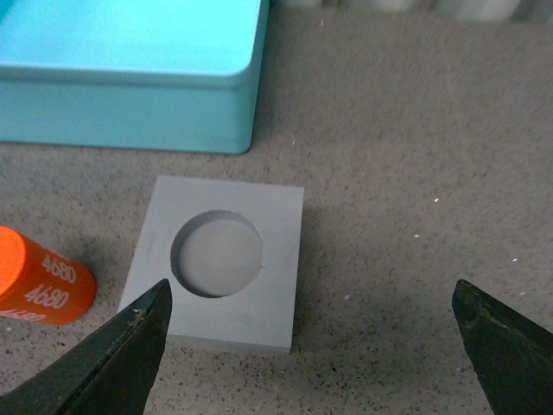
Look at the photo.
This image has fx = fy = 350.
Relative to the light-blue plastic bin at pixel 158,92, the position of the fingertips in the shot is lower.
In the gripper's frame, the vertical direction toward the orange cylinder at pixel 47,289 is down.
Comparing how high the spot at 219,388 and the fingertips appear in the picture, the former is lower.
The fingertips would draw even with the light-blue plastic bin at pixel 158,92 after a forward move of 6.2 in.
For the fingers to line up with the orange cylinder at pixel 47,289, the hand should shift 5.7 in left.
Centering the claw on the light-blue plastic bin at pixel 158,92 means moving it 3.4 in left and 1.0 in up.
